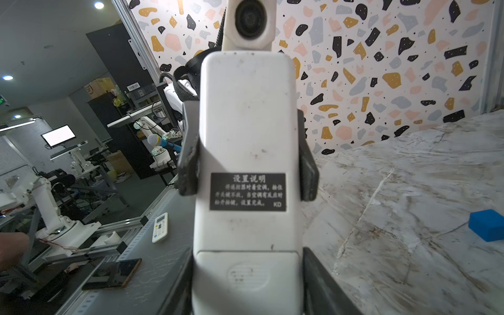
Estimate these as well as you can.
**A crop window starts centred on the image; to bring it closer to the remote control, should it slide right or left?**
Left.

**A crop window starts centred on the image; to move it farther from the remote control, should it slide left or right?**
Right.

